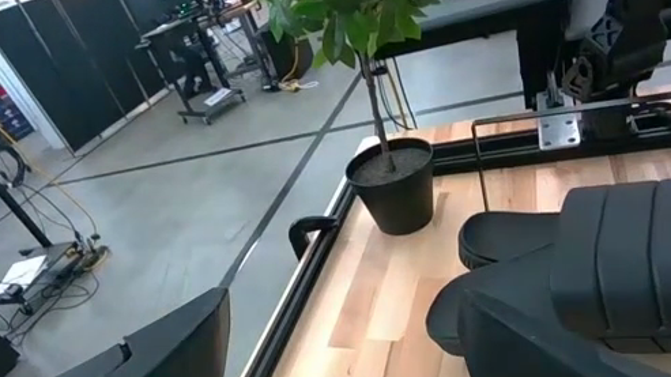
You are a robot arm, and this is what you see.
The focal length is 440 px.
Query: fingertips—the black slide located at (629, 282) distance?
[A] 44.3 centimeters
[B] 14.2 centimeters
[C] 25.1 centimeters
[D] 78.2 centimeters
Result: [C]
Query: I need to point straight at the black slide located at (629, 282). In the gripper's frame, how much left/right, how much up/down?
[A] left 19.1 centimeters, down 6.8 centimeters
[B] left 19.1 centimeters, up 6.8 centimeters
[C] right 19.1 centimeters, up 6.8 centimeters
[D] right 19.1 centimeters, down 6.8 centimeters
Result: [D]
